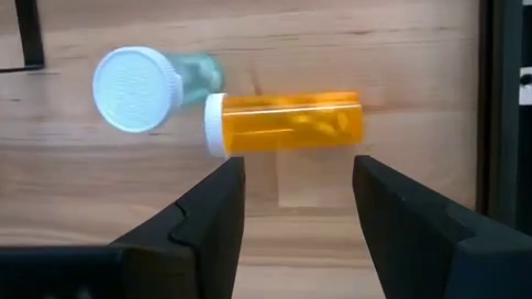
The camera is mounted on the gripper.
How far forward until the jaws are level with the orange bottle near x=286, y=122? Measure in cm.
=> 4.0 cm.
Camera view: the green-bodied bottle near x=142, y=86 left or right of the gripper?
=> Left.
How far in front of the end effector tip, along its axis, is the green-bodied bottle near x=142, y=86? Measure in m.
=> 0.006 m.
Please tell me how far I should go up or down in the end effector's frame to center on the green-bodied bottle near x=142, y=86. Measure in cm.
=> Up: 2.5 cm.
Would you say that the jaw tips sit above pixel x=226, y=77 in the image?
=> No.
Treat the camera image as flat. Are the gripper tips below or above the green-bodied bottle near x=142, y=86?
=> Below.
